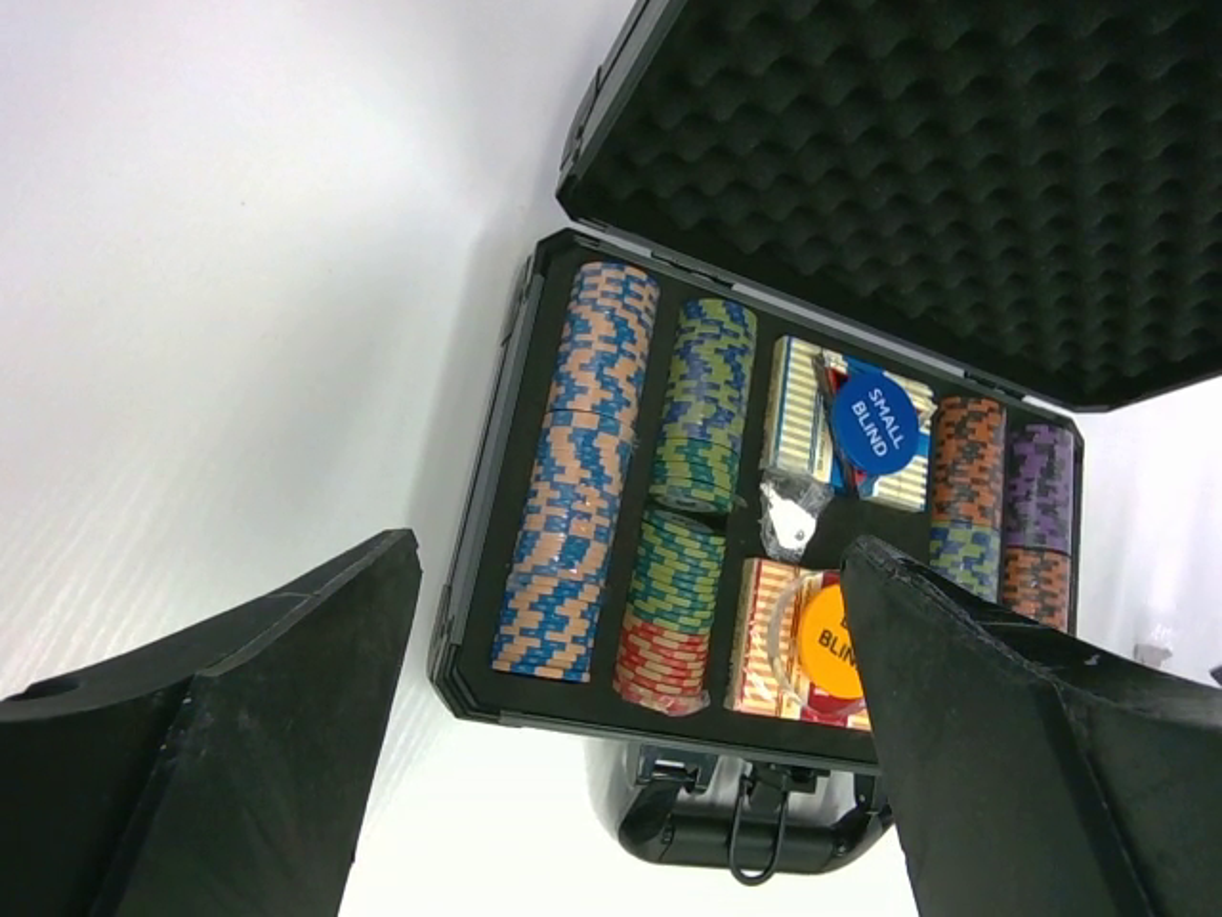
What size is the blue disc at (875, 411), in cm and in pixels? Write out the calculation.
Physical span: about 4.8 cm
Edges: (875, 373), (875, 474)
Span in pixels = 474 - 373 = 101 px
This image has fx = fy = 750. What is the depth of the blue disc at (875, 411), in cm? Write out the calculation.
Distance from the camera = focal length * physical span / span in pixels = 750 * 4.8 / 101 = 35.6 cm
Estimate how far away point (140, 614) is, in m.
0.291
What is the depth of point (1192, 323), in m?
0.356
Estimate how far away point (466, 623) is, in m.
0.286
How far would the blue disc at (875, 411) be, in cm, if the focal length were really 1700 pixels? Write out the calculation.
Distance from the camera = focal length * physical span / span in pixels = 1700 * 4.8 / 101 = 80.8 cm
